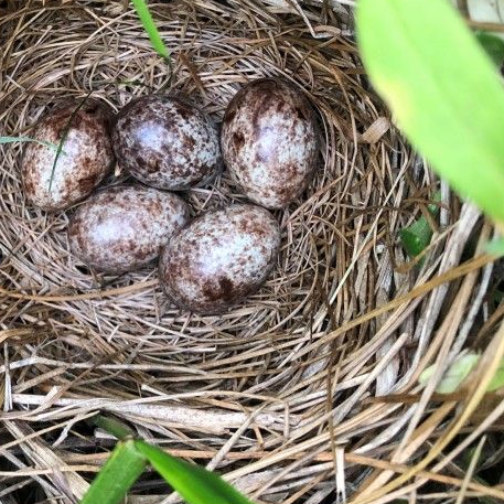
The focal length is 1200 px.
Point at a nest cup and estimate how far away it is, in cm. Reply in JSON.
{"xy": [127, 318], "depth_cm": 20.7}
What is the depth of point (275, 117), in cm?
19.5
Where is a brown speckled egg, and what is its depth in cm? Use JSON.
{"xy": [269, 142], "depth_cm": 19.5}
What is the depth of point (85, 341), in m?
0.201
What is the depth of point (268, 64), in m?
0.204
